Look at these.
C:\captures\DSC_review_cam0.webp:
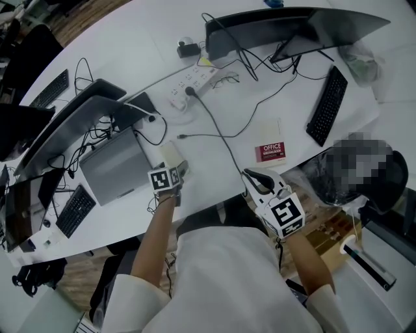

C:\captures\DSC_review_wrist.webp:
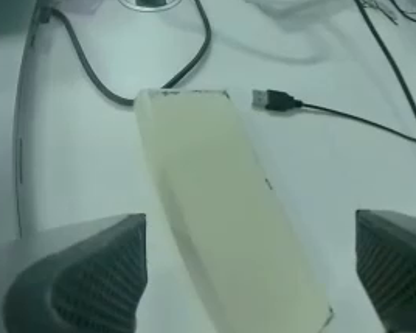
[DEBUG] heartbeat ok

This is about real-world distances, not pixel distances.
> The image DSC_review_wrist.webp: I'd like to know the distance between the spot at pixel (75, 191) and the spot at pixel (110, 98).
Best guess: 0.07 m.
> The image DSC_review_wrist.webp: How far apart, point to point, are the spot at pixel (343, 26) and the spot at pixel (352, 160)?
It's about 0.19 m.
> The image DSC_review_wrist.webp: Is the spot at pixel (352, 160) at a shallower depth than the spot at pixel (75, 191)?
No.
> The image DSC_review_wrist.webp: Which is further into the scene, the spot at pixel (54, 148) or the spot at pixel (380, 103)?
The spot at pixel (380, 103), by depth.
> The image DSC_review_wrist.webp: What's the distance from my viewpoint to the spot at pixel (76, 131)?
The depth is 0.15 m.
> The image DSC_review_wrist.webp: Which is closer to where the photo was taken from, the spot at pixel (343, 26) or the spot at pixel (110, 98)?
The spot at pixel (110, 98) is in front.
